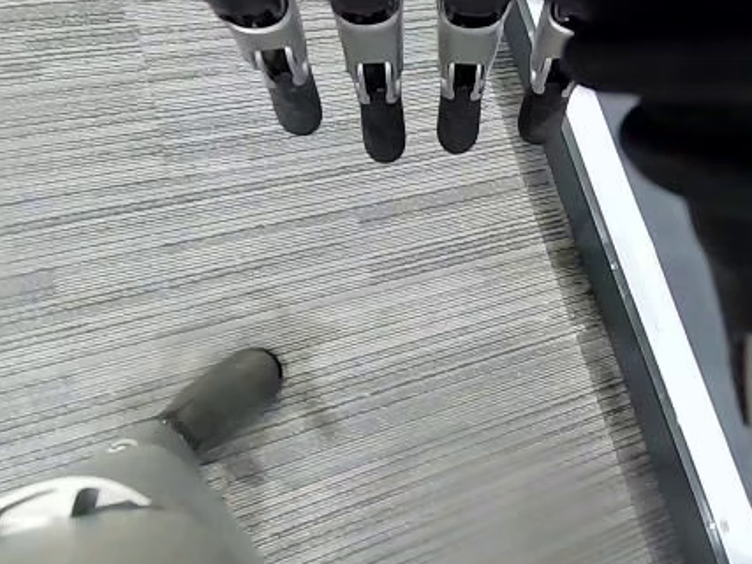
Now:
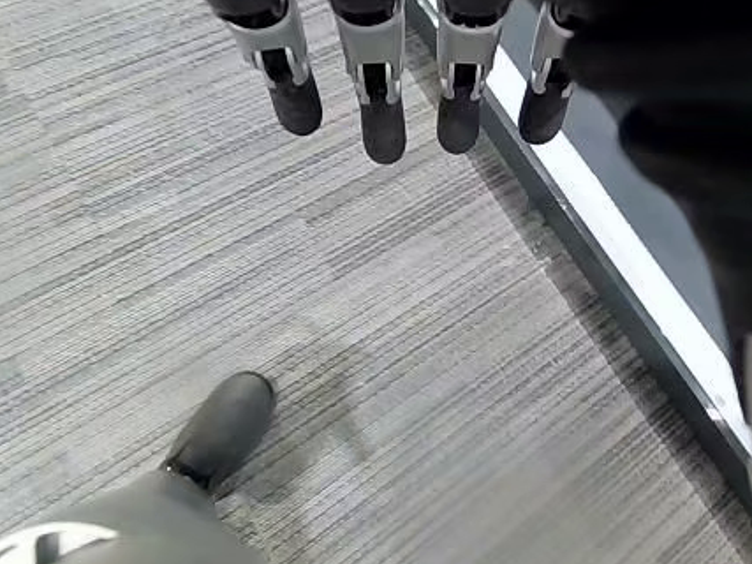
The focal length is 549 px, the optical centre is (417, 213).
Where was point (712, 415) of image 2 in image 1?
[710, 530]
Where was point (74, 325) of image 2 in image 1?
[117, 255]
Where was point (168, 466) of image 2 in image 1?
[164, 418]
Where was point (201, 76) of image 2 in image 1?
hidden
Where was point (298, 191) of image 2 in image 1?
[360, 189]
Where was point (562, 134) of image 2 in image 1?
[637, 211]
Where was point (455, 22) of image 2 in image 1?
on the gripper
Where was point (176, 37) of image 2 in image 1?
hidden
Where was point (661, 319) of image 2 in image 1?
[686, 424]
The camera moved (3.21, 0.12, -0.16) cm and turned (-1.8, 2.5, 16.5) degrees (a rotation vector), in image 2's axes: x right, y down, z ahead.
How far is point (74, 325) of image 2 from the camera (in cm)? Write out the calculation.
Match in image 1: (117, 255)
Lens distortion: small
With the camera's turn undone = (117, 255) rotated by (1.8, -2.5, -16.5) degrees = (109, 327)
Disparity in x = 109 - 74 = 35 px
Pixels from centre = 109 - 417 = -308 px
Depth = (focal length × move right - pixels from centre × move ahead) / disparity = (549 × 3.21 - (-308) × (-0.16)) / 35 = (1762.29 - 49.28) / 35 = 1713.01 / 35 = 48.9 cm
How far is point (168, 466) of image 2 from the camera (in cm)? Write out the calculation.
Match in image 1: (164, 418)
Lens distortion: small
With the camera's turn undone = (164, 418) rotated by (1.8, -2.5, -16.5) degrees = (206, 469)
Disparity in x = 206 - 168 = 38 px
Pixels from centre = 206 - 417 = -211 px
Depth = (focal length × move right - pixels from centre × move ahead) / disparity = (549 × 3.21 - (-211) × (-0.16)) / 38 = (1762.29 - 33.76) / 38 = 1728.53 / 38 = 45.5 cm
